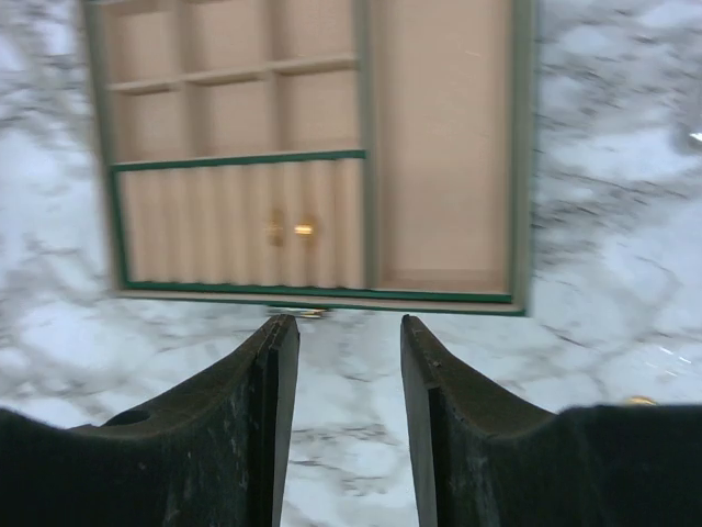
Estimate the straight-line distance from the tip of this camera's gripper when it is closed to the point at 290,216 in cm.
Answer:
10.2

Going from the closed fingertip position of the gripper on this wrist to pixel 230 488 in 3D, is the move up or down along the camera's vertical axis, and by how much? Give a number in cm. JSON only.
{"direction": "down", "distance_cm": 1.8}

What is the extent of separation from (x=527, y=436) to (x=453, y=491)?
2.6cm

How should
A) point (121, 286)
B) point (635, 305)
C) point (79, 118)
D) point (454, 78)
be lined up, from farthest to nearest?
1. point (79, 118)
2. point (121, 286)
3. point (635, 305)
4. point (454, 78)

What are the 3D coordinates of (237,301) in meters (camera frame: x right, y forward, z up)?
(-0.059, 0.249, -0.020)

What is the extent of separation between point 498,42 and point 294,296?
150 millimetres

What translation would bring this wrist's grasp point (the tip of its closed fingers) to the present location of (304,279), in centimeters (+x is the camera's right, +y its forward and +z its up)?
(-2.2, 9.1, 1.2)

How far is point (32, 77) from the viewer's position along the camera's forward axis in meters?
0.34

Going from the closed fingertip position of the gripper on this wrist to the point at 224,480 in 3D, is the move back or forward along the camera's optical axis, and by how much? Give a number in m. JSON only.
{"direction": "back", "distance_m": 0.074}

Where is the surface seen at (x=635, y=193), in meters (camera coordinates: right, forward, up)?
(0.144, 0.235, 0.035)

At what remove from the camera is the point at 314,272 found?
0.24 m

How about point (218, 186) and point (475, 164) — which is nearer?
point (475, 164)

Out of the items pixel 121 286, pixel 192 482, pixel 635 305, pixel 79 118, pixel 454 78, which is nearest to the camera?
pixel 192 482

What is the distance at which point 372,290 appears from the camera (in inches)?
8.98

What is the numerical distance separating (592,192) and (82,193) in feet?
1.10

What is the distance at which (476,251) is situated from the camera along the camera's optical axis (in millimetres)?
226

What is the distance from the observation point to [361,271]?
0.23 metres

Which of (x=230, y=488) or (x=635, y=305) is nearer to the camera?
(x=230, y=488)

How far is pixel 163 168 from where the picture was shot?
0.25 metres

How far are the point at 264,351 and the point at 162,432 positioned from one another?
4.9 centimetres

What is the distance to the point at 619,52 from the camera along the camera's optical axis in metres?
0.23

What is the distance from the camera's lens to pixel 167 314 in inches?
13.48

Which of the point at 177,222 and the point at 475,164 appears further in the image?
the point at 177,222

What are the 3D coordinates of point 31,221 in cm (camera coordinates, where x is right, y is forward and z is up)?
(-24.5, 36.9, 3.2)

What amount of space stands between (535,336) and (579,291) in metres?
0.03

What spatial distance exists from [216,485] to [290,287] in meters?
0.17

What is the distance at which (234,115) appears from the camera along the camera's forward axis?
0.828 feet
